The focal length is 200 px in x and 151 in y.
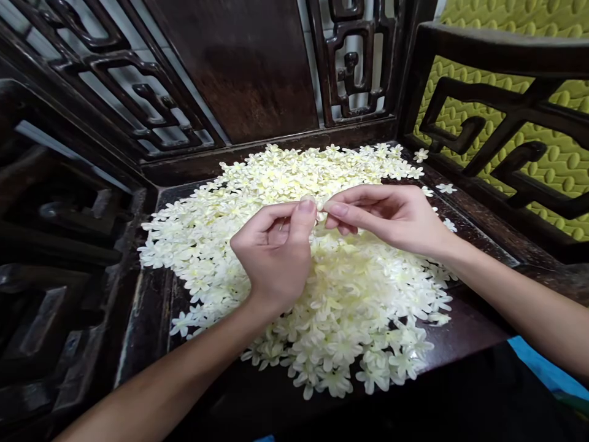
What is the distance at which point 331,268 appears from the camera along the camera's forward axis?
0.206m

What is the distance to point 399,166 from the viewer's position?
0.367 m

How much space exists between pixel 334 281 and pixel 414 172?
0.321m

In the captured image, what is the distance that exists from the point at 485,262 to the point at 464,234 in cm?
15.1

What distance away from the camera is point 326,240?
0.753 feet

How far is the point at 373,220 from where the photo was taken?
156 mm

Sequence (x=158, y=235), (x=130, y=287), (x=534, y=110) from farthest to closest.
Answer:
(x=158, y=235) > (x=130, y=287) > (x=534, y=110)

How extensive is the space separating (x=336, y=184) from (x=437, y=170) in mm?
211

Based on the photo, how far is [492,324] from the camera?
0.190 m

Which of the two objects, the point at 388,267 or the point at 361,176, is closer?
the point at 388,267

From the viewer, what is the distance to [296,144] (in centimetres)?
41.6

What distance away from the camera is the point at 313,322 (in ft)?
0.623

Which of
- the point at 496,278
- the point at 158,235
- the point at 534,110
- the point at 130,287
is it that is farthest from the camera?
the point at 158,235

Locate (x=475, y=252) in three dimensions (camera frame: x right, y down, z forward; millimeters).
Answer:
(160, 38, 151)

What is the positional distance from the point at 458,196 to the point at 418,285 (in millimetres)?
231

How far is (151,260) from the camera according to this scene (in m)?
0.335

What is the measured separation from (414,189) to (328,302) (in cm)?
16.3

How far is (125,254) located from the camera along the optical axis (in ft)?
1.120

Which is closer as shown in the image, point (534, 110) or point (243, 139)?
point (534, 110)

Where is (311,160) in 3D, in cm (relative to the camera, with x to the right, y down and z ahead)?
(3.3, -14.9, 36.7)

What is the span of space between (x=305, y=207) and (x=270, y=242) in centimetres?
6.2

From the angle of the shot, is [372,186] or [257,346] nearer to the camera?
[372,186]

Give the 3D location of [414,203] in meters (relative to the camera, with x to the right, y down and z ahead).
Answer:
(0.101, -0.020, 0.150)
